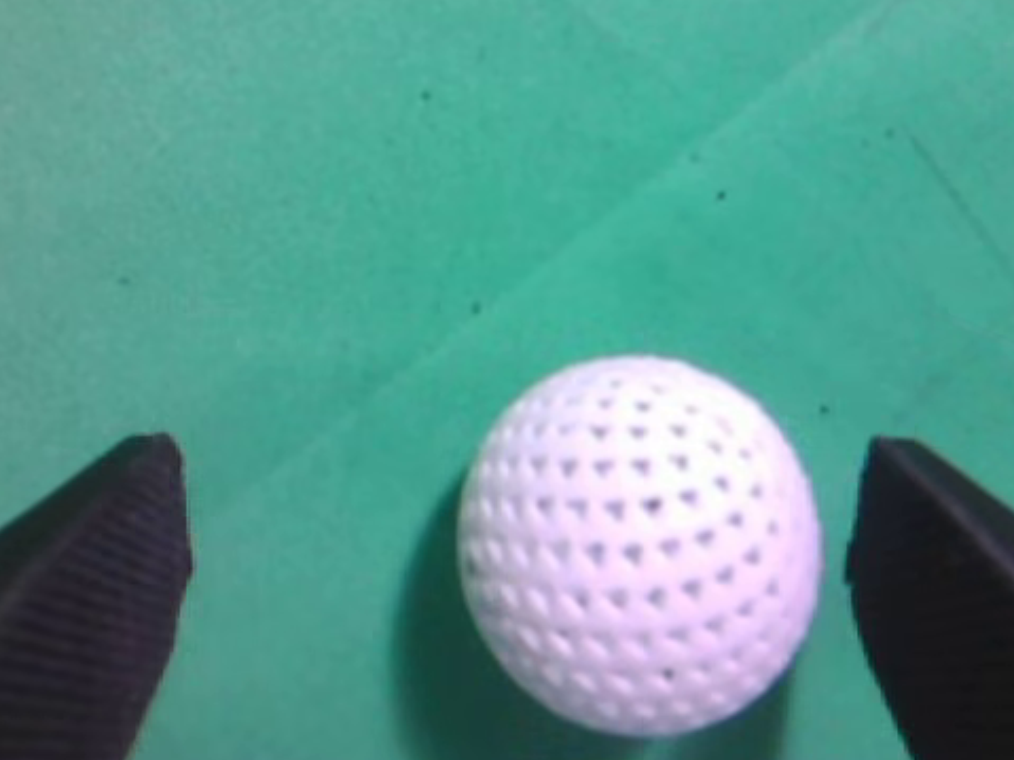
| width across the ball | 3.8 centimeters |
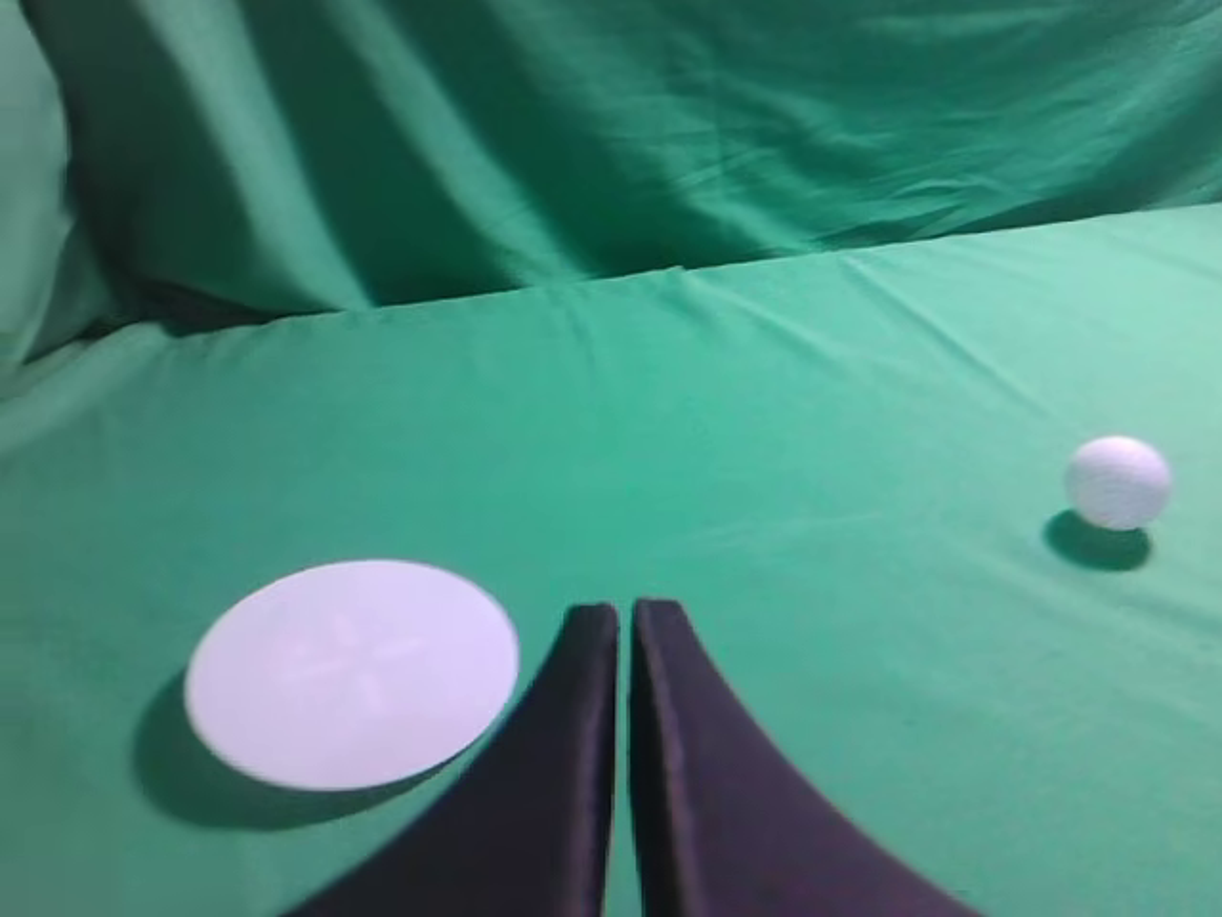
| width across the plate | 11.9 centimeters |
